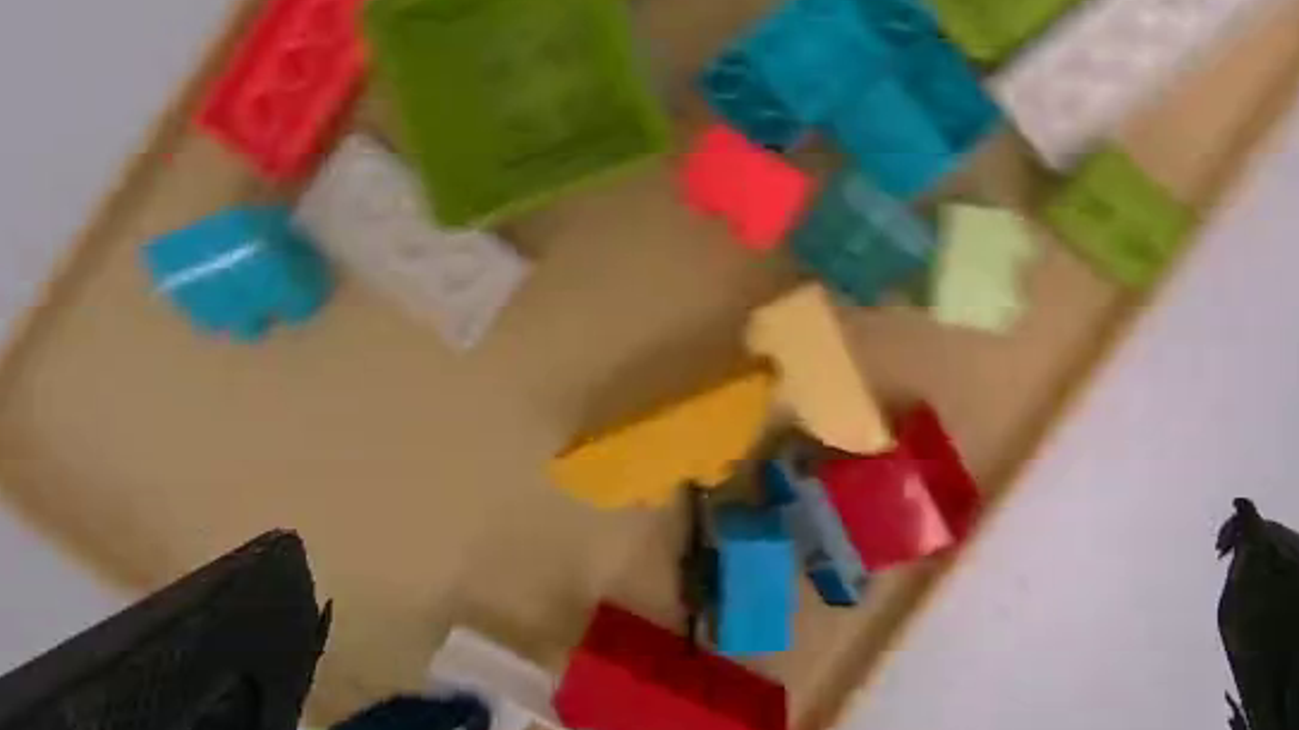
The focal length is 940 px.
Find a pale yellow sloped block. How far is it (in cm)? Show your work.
Location: (816, 369)
Edge pixels: (776, 301), (855, 451)
Size in pixels = √((855 − 776)² + (451 − 301)²) = 170 px
Actual size ≈ 4.5 cm
Distance from the camera = focal length × actual size / size in pixels = 940 × 4.5 / 170 = 24.9 cm
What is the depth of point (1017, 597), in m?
0.28
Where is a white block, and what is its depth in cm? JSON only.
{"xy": [1159, 15], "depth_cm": 25.9}
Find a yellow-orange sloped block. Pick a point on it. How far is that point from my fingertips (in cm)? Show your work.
Where the fingertips would meet: at (771, 578), depth ≈ 9.5 cm
Yellow-orange sloped block: at (668, 443), depth ≈ 24.9 cm
Ahead = object depth − fingertip depth = 24.9 − 9.5 = 15.4 cm
Right of the fingertips ≈ -2.7 cm
Down from the fingertips ≈ 2.0 cm
Distance = √(ahead² + right² + down²) = √(15.4² + (-2.7)² + 2.0²) = 15.8 cm
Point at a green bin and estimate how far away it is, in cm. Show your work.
Location: (513, 75)
Edge pixels: (390, 128), (628, 28)
Size in pixels = √((628 − 390)² + (128 − 28)²) = 258 px
Actual size ≈ 6.5 cm
Distance from the camera = focal length × actual size / size in pixels = 940 × 6.5 / 258 = 23.7 cm
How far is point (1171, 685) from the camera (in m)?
0.28
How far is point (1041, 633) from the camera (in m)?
0.28
